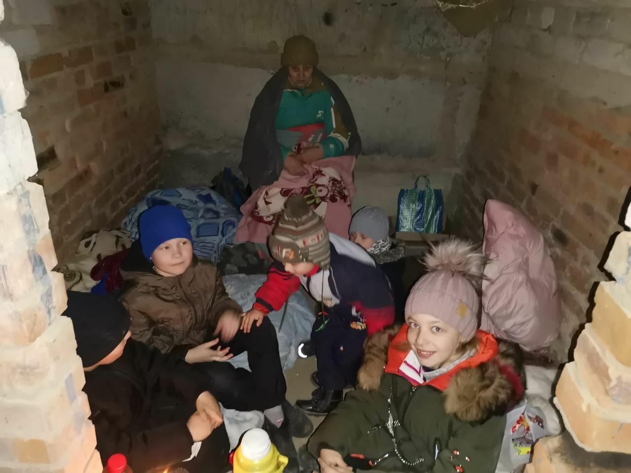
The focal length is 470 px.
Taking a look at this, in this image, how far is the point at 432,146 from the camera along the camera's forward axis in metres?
3.77

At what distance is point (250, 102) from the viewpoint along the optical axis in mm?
3705

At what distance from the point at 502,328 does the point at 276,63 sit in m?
2.49

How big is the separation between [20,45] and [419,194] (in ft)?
8.84

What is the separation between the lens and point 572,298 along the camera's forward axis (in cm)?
216

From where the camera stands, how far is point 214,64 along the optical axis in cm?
359

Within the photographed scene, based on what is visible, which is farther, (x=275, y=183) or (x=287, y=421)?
(x=275, y=183)

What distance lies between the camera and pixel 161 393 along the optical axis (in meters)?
1.67

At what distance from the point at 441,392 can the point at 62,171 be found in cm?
211

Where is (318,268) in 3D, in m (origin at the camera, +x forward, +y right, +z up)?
(1.99, 0.01, -0.14)

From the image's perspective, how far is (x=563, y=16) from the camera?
2320 millimetres

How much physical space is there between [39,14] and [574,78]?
2.51 metres

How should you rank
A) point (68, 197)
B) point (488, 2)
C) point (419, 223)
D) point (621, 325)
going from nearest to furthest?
point (621, 325), point (68, 197), point (488, 2), point (419, 223)

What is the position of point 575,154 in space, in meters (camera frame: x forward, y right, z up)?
(2.17, 1.20, 0.38)

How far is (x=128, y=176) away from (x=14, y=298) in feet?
8.36

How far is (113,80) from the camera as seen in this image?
300 cm

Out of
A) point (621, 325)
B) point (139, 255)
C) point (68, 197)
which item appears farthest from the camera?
point (68, 197)

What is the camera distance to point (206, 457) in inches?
67.8

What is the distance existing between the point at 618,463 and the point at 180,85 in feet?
11.7

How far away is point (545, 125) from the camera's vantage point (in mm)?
2479

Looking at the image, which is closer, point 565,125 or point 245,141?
point 565,125

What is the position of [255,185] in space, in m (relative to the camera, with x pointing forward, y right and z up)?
(3.24, -0.41, 0.35)

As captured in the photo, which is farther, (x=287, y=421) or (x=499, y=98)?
(x=499, y=98)
